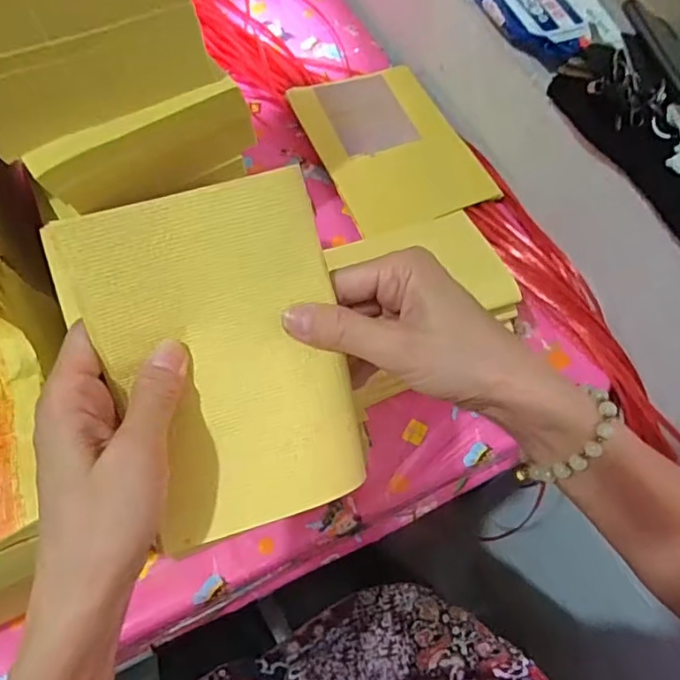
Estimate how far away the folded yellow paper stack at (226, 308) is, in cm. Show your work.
Endpoints: (165, 197), (251, 530)
Actual size: about 16.4 cm
Apparent size = sqrt((251 - 165)^2 + (530 - 197)^2) = 344 px
Focal length: about 560 px
Depth = focal length * actual size / apparent size = 560 * 16.4 / 344 = 26.7 cm
